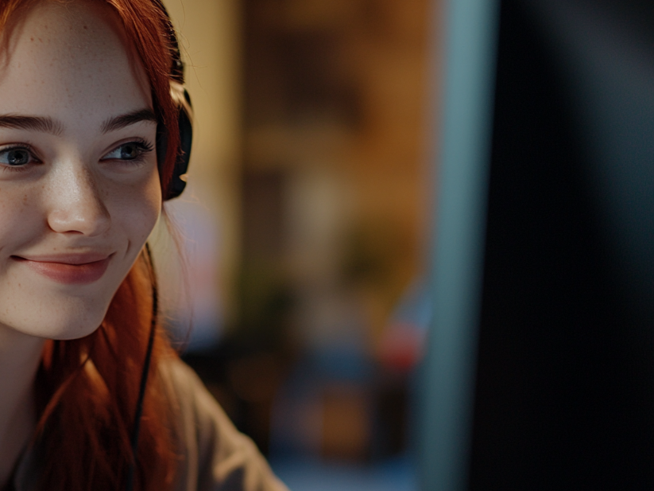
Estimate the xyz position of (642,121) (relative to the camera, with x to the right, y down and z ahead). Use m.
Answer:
(0.23, -0.09, 0.65)

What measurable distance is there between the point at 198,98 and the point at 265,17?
27.9 inches

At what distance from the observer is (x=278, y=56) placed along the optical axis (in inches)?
183

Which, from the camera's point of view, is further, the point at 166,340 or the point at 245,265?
the point at 245,265

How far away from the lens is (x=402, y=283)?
4361mm

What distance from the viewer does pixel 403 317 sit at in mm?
3903

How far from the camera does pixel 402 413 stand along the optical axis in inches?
149

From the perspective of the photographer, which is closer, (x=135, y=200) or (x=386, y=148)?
(x=135, y=200)

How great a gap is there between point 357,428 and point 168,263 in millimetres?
3097

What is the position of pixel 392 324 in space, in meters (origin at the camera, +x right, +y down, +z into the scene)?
(0.32, 0.38, 4.13)

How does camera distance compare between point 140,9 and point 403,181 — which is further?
point 403,181

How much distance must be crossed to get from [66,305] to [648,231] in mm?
436

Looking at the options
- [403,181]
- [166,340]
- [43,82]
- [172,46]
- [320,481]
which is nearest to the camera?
[43,82]

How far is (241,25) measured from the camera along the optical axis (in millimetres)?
4717

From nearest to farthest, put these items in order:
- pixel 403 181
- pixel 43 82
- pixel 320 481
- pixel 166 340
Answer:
pixel 43 82 → pixel 166 340 → pixel 320 481 → pixel 403 181

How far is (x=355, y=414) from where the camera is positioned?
12.6 ft

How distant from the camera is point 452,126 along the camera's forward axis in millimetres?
561

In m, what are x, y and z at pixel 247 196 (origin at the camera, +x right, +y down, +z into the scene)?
(-0.45, -0.28, 4.69)

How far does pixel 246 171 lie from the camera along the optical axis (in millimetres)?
4704

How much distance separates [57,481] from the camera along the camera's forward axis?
733mm

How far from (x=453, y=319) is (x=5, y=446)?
41cm

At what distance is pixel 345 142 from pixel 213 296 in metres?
1.08

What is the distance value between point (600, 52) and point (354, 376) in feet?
11.5
